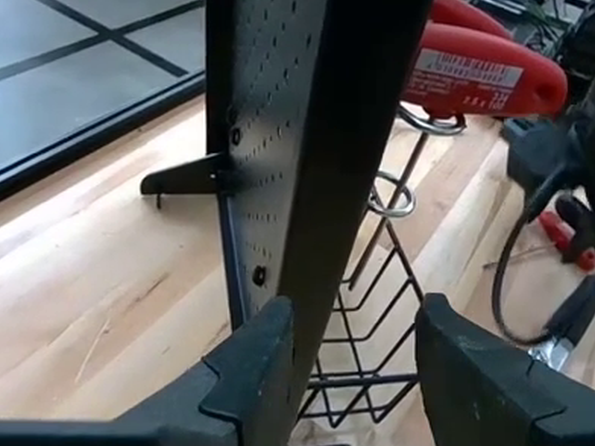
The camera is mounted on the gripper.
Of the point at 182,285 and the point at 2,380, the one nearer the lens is the point at 2,380.
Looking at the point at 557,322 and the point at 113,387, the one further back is the point at 557,322.
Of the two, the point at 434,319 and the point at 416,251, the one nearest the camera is the point at 434,319.
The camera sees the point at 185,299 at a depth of 39.0 cm.
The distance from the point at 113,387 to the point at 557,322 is 36.2 cm.
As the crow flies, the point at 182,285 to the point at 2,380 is 13.6 cm.
